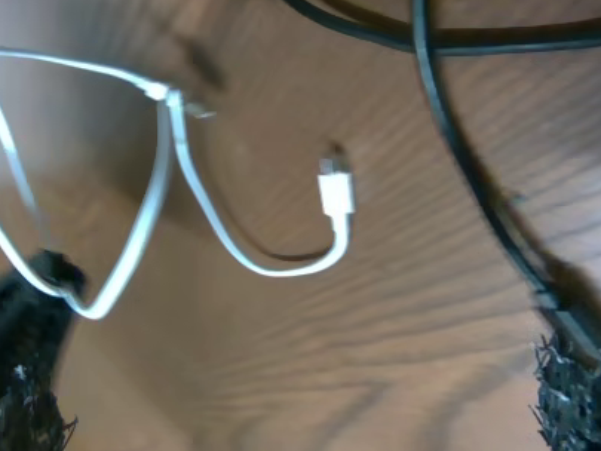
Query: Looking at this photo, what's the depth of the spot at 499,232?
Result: It's roughly 15.0 cm from the lens.
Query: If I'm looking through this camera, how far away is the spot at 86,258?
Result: Somewhere near 42.3 cm.
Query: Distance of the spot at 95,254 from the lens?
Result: About 40.5 cm from the camera.
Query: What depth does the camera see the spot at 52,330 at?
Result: That's 18.2 cm.
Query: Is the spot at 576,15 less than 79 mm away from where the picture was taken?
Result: no
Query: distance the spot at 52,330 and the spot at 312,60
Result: Close to 14.2 cm.
